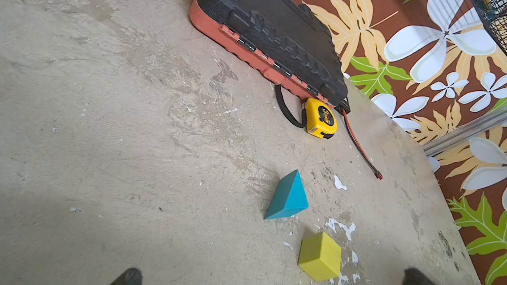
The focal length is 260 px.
**Question:** How much is the width of the yellow cube? Use cm. Digits only.
**Answer:** 4.2

